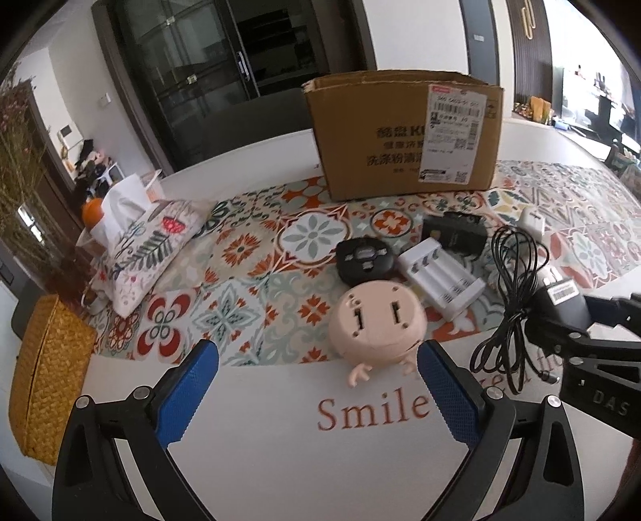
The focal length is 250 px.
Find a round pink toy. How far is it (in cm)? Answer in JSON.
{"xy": [379, 322], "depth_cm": 16.0}
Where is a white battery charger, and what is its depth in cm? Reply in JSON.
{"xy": [448, 286], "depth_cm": 19.4}
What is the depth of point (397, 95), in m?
0.196
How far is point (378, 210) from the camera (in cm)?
29.2
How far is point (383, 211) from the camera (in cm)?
28.9
